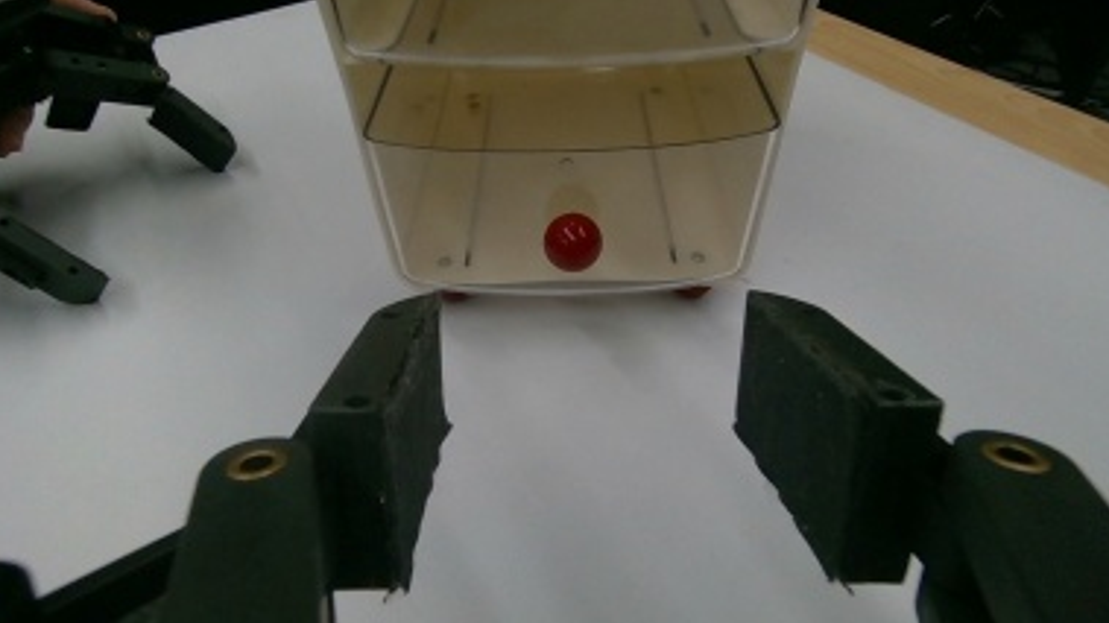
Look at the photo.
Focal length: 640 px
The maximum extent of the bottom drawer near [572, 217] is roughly 121 mm.
